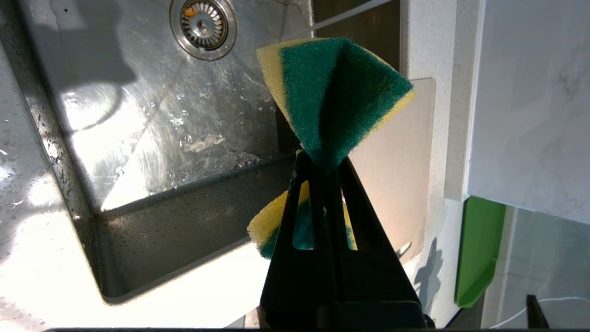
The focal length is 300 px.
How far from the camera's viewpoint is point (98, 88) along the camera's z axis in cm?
42.3

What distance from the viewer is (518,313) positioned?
41.53 inches

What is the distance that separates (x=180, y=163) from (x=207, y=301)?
251 millimetres

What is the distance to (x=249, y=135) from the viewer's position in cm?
59.1

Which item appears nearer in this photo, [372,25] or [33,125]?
[33,125]

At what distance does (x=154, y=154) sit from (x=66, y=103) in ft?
0.435

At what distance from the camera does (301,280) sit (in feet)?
0.251

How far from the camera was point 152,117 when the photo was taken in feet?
1.564

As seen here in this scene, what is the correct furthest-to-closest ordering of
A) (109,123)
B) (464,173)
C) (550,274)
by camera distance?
(550,274)
(464,173)
(109,123)

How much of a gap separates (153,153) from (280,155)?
255 millimetres

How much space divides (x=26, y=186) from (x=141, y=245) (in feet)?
0.580

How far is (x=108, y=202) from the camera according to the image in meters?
0.457

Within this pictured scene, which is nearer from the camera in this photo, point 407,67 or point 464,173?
point 407,67

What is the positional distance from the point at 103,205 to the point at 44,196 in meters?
0.234

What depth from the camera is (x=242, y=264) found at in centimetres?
37.3

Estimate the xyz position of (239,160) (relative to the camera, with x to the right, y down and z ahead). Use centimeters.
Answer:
(-10.8, -1.9, 58.5)

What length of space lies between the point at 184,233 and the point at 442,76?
54.0 centimetres

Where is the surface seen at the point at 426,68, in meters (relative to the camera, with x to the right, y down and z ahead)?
(0.235, -0.183, 0.544)

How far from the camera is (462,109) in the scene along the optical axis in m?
0.611

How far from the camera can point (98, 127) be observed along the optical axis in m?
0.432

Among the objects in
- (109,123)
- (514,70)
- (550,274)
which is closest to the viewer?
(109,123)

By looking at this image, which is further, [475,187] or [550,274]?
[550,274]

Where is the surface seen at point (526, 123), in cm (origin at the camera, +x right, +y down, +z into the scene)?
(42.1, -8.4, 54.6)
